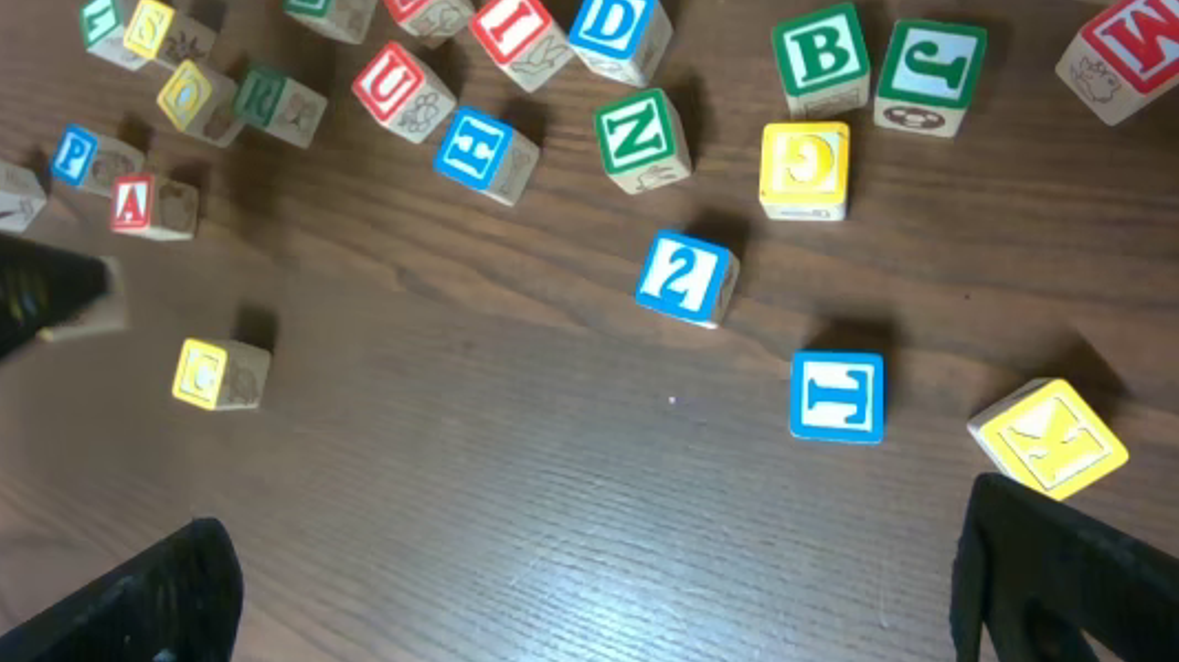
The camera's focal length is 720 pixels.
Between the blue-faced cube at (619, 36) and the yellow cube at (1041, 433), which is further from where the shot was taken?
The blue-faced cube
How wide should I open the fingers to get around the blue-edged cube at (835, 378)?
30 mm
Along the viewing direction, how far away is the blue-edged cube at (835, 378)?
246 mm
